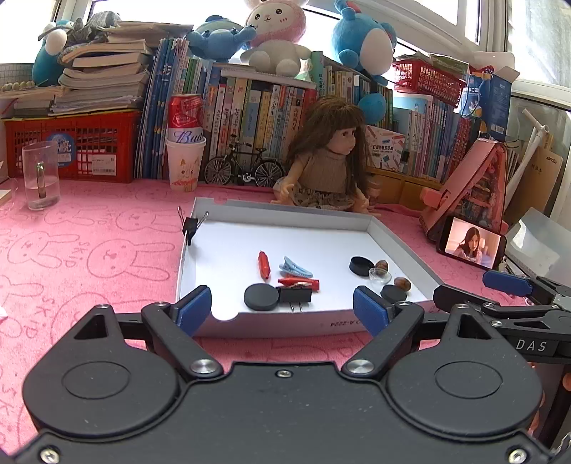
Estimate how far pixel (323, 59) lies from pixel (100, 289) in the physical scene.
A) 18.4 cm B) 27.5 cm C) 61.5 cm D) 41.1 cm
C) 61.5 cm
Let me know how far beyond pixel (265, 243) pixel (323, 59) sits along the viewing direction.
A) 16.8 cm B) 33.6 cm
A) 16.8 cm
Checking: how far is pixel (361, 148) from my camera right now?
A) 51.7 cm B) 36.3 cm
A) 51.7 cm
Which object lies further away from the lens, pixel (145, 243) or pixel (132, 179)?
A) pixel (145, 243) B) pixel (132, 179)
B) pixel (132, 179)
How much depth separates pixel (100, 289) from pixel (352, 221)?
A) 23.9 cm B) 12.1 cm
A) 23.9 cm
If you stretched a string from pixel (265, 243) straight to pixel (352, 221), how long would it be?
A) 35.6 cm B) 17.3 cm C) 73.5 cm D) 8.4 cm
B) 17.3 cm
